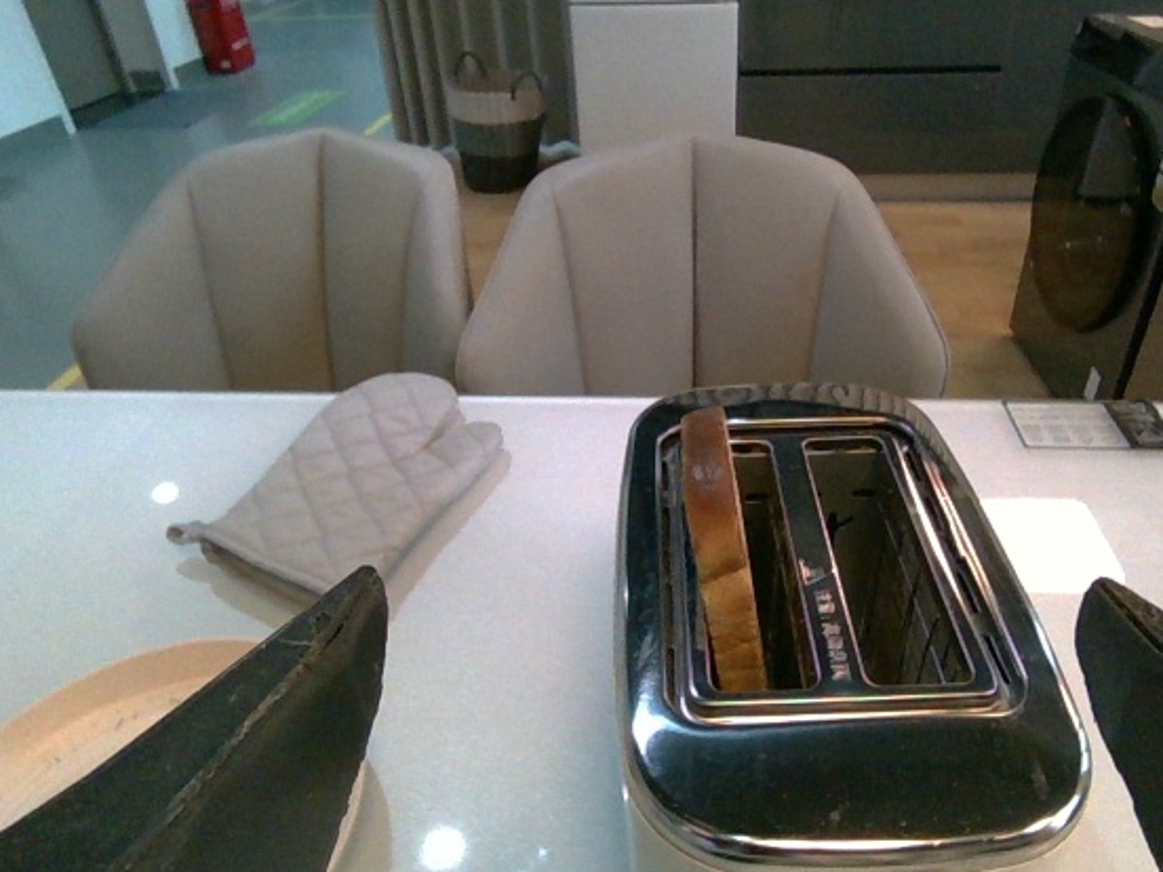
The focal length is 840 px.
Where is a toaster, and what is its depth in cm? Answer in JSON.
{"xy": [852, 744], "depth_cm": 26.0}
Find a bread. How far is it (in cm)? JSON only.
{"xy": [721, 540], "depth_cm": 29.5}
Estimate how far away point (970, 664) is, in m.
0.29
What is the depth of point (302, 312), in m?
1.00
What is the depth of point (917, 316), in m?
0.84
